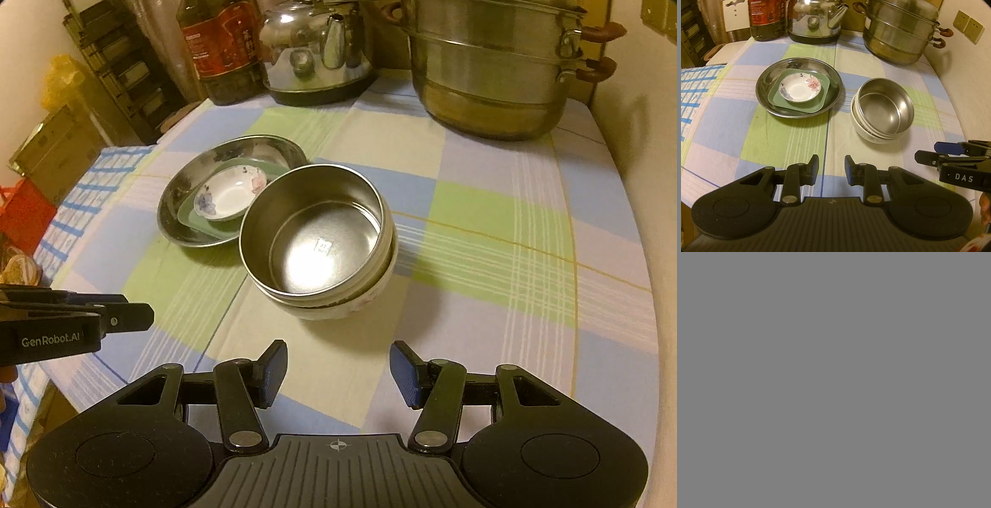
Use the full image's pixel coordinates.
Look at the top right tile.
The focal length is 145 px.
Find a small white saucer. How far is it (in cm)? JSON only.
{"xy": [799, 91], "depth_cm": 35.5}
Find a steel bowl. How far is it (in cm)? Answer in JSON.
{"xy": [886, 112], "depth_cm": 29.0}
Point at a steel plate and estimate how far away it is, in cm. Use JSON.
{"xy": [768, 81], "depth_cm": 34.0}
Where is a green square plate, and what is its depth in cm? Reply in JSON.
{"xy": [820, 97], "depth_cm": 35.2}
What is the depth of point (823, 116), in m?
0.329
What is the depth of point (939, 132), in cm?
34.1
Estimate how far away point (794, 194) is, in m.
0.064
